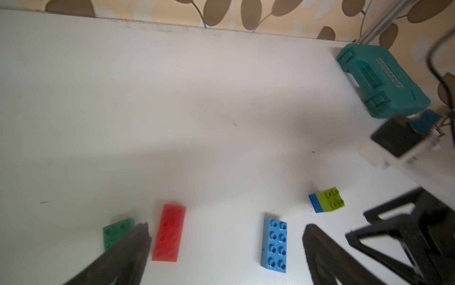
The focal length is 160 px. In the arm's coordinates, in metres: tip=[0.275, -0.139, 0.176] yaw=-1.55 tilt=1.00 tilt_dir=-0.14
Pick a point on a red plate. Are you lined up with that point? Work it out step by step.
Red plate: at (169, 232)
Going straight down, the gripper lands at: (199, 235)
Error right in the image ≈ -0.042 m
Error up in the image ≈ 0.003 m
Image right, in the arm's axes = (cos(yaw), sin(yaw)) = (cos(-1.55), sin(-1.55)) = (0.021, -1.000)
Image up, in the arm's axes = (-sin(yaw), cos(yaw)) = (1.000, 0.021)
Move = error right × image right + error up × image up = -0.042 × (0.021, -1.000) + 0.003 × (1.000, 0.021) = (0.002, 0.042) m
Target = tip + move = (0.275, -0.139) + (0.002, 0.042) = (0.277, -0.097) m
Distance to move = √(0.002² + 0.042²) = 0.042 m
Lined up (within 0.02 m)? 0.042 ≥ 0.02, so no
